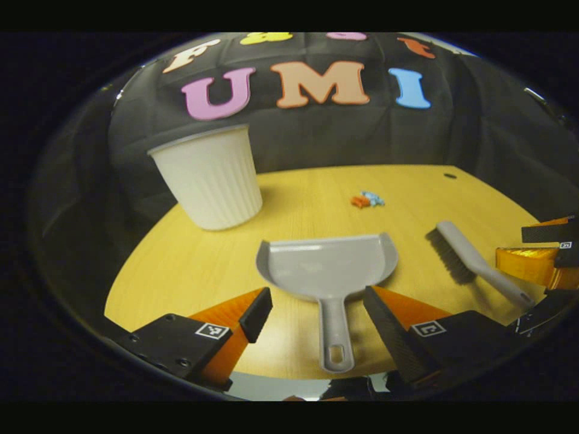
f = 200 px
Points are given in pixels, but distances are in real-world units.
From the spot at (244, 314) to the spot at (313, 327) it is 0.113 m.
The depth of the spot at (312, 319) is 0.180 m.
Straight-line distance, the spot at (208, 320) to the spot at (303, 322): 0.127 m.
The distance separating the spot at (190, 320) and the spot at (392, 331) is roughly 0.106 m.
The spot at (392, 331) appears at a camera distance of 0.071 m.
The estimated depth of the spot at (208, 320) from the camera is 0.086 m.
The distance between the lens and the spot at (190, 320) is 0.077 m.
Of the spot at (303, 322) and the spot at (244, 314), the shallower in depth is the spot at (244, 314).
